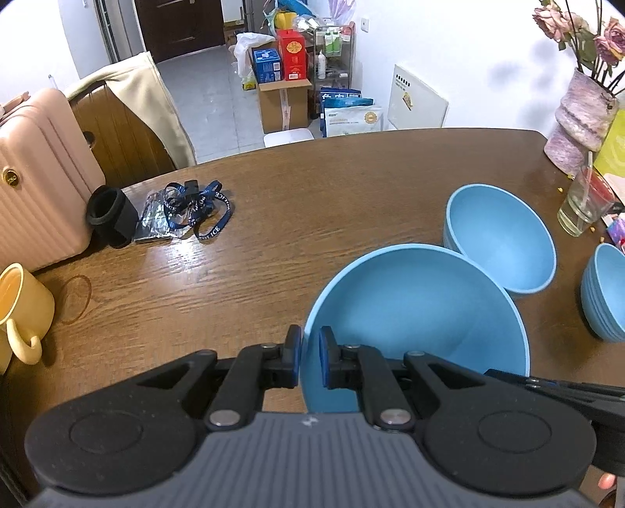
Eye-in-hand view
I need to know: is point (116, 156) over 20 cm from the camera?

Yes.

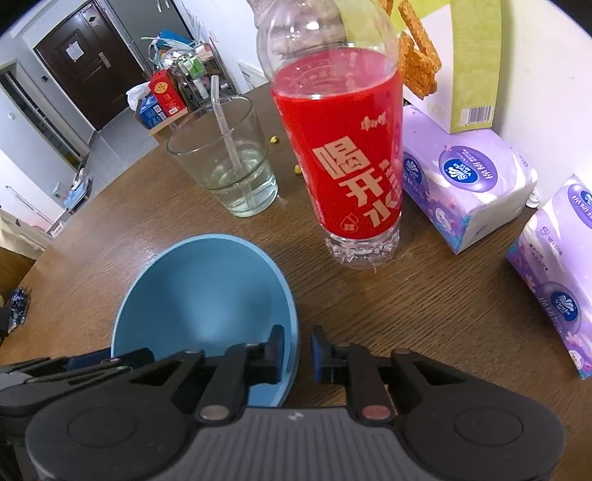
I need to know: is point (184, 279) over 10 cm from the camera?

Yes.

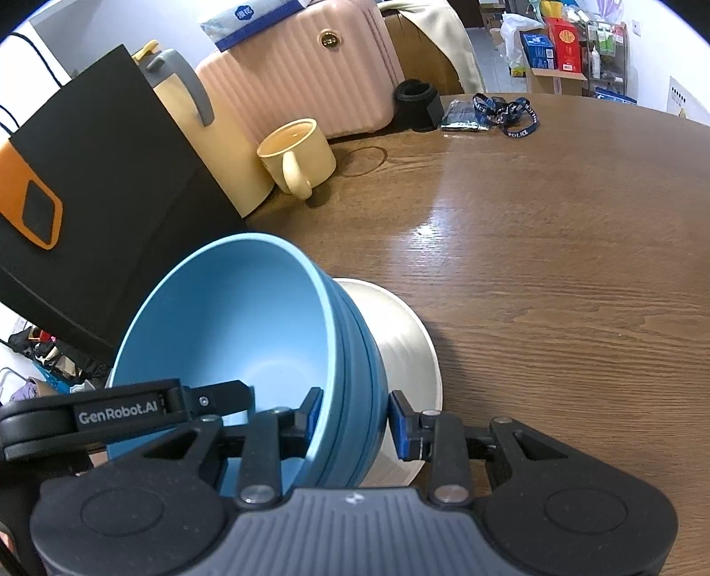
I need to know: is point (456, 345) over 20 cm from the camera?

Yes.

